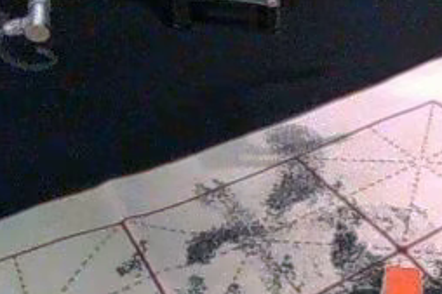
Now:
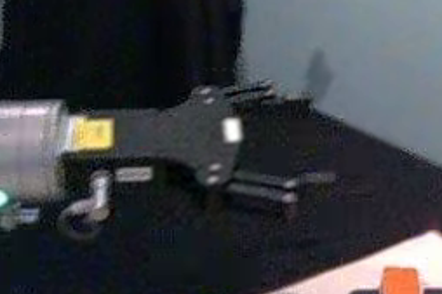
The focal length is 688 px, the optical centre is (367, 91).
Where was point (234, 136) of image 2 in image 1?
out of view
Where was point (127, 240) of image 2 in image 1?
[112, 81]
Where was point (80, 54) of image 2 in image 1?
out of view
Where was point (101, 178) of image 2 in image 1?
out of view
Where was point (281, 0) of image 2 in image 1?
out of view
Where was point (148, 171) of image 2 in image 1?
out of view
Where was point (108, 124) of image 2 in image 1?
out of view
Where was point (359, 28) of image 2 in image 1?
out of view
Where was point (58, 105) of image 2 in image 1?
out of view
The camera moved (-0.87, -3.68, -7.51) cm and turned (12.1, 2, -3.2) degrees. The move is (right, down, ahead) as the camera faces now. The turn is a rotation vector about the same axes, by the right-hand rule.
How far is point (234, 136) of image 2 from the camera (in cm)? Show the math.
Same point in image 1: out of view, so can't triangulate
Depth ~ 40.1 cm
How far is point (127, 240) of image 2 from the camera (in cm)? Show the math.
Same point in image 1: (112, 81)
Lens distortion: small
Corrected for the turn = (112, 81) rotated by (-12.1, -2, 3.2) degrees = (76, 213)
Disparity in x = 76 - 127 = -51 px
Pixels from centre = 76 - 367 = -291 px
Depth = (focal length * move right - pixels from centre * move ahead) / disparity = (688 * (-0.87) - (-291) * (-7.51)) / (-51) = (-598.56 - 2185.41) / (-51) = -2783.97 / (-51) = 54.6 cm
